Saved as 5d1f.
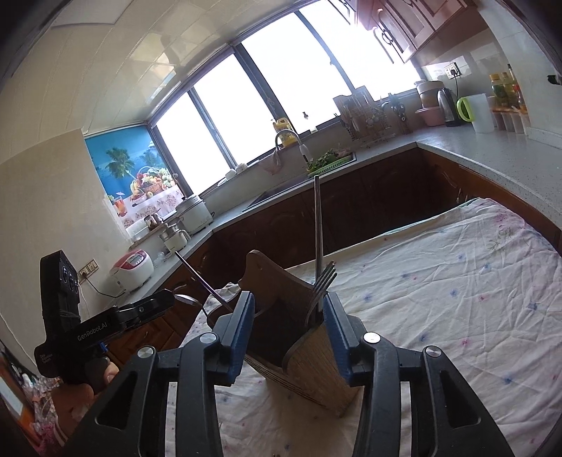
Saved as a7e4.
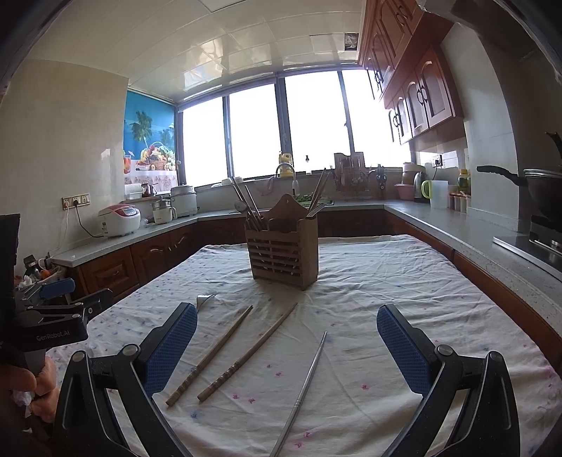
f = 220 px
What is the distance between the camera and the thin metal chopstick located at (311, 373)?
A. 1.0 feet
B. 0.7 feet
B
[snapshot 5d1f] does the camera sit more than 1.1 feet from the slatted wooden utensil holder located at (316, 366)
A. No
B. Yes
A
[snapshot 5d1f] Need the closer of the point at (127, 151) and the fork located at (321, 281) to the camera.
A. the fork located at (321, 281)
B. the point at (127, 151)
A
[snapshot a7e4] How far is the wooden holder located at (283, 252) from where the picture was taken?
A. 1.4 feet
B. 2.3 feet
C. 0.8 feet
A
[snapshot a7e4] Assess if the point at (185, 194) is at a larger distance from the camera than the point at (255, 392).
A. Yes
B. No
A
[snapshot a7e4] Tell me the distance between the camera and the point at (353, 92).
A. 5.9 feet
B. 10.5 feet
A
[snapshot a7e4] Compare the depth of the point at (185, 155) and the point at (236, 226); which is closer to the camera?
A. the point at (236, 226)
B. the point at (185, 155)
A
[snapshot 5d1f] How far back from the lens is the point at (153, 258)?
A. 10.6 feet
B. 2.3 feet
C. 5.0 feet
C
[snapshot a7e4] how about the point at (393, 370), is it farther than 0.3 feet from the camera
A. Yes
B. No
A
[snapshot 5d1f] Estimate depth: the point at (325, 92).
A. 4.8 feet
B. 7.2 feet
A
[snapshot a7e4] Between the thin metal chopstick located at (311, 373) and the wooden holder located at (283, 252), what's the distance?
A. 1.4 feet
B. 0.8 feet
B
